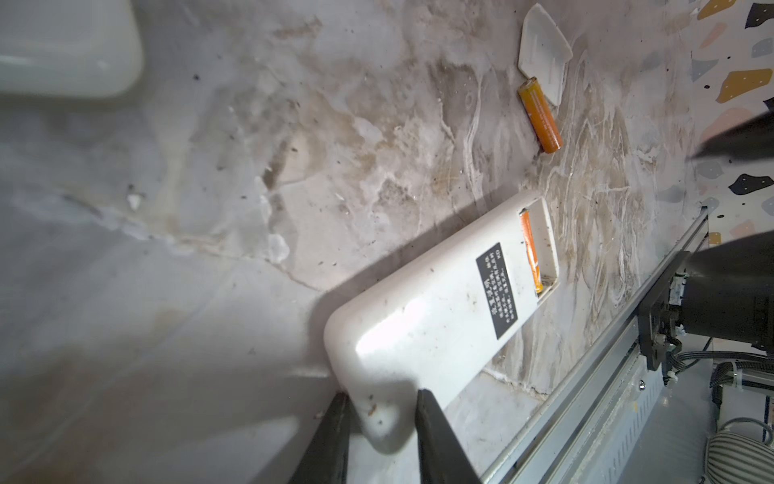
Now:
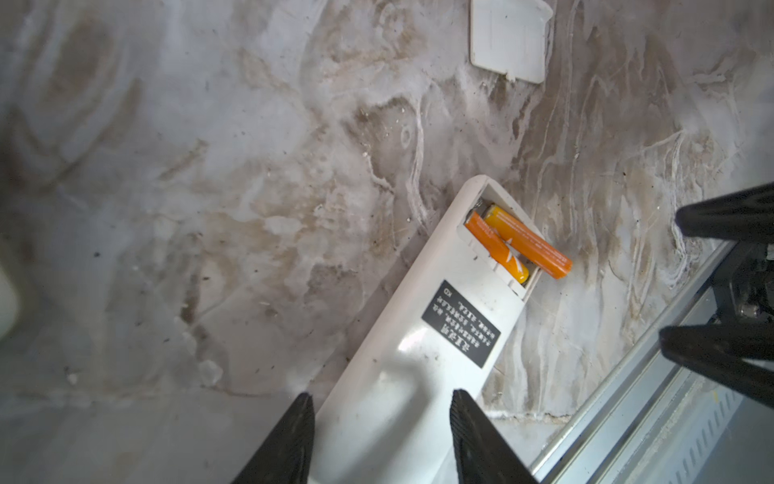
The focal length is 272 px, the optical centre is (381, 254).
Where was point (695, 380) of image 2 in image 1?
[625, 389]
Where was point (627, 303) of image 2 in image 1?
[590, 308]
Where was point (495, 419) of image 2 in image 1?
[496, 382]
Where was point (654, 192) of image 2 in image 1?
[611, 225]
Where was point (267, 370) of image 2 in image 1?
[329, 266]
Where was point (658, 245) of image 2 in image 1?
[610, 268]
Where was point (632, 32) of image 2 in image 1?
[608, 100]
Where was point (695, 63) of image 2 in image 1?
[638, 141]
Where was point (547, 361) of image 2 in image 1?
[537, 339]
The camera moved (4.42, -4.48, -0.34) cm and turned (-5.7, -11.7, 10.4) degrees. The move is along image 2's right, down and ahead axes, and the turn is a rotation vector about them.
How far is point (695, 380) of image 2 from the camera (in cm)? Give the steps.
Match in image 1: (625, 389)
Lens distortion: small, but non-square pixels can throw off triangulation
Depth ≈ 21.2 cm
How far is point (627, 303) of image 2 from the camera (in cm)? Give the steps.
Match in image 1: (590, 308)
Lens distortion: small
Corrected for the turn = (590, 308) rotated by (5.7, 11.7, -10.4) degrees = (699, 237)
Parallax in x = 699 − 627 = 72 px
Pixels from centre = 699 − 381 = 318 px
Depth = (focal length × move right − pixels from centre × move ahead) / parallax = (272 × 4.42 − 318 × (-0.34)) / 72 = (1202.24 − (-108.12)) / 72 = 1310.36 / 72 = 18.2 cm
